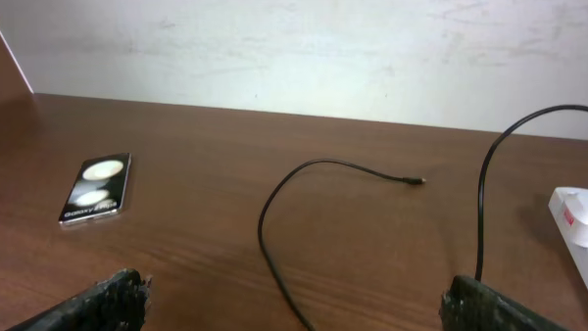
Question: How much lateral travel brings the tool tip in line with the phone?
(A) right 267 mm
(B) left 267 mm
Answer: B

Question: how far forward along the gripper's axis is the phone relative to the finger tips
(A) 168 mm
(B) 287 mm
Answer: B

